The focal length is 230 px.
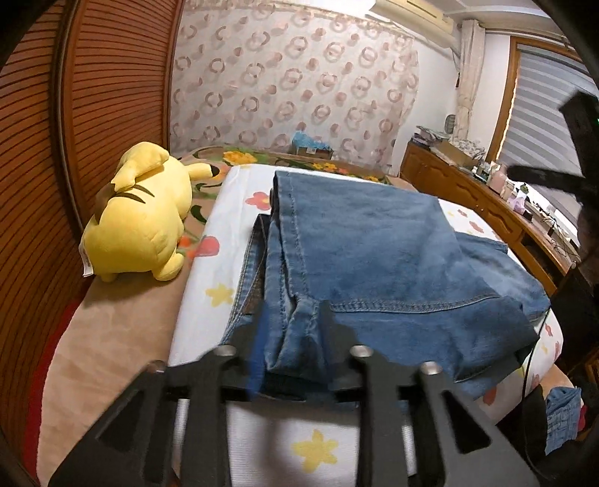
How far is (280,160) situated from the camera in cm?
123.6

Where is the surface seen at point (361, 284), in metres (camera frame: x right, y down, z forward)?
(0.054, 0.026, 0.174)

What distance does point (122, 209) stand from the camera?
325 millimetres

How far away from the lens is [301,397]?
11.7 centimetres

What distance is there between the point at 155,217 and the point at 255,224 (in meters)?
0.250

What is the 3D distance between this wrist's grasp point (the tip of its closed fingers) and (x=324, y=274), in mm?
53

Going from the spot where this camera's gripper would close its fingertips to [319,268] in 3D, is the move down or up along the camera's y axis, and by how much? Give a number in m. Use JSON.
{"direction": "up", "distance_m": 0.022}

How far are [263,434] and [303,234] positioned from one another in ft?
0.515

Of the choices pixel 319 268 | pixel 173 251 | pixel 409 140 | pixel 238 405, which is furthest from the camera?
pixel 409 140

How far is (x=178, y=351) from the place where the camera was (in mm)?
136

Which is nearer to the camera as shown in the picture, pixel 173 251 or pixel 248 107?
pixel 173 251

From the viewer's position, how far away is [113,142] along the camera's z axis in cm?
49.4

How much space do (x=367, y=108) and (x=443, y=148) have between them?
74.3 cm

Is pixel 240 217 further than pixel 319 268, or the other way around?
pixel 240 217

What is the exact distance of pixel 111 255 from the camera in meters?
0.321

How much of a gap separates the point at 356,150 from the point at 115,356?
2141 millimetres

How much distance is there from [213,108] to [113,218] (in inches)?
67.00

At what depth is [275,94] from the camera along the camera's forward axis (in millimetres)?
1557

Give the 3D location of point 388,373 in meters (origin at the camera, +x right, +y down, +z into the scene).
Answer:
(0.031, 0.039, 0.063)

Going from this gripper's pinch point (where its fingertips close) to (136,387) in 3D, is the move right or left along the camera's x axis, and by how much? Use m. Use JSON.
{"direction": "left", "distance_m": 0.051}

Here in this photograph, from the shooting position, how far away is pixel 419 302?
171mm

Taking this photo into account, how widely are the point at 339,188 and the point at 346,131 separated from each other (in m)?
1.893

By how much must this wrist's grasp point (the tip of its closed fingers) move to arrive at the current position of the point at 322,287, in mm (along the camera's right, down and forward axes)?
(22, -9, 36)

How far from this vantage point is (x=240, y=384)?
2.50 inches

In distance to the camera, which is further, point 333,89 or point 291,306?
point 333,89

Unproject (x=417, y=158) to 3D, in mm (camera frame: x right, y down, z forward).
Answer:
(1154, -859, 1792)

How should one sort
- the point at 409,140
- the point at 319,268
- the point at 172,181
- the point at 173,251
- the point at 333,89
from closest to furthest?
the point at 319,268 → the point at 173,251 → the point at 172,181 → the point at 333,89 → the point at 409,140
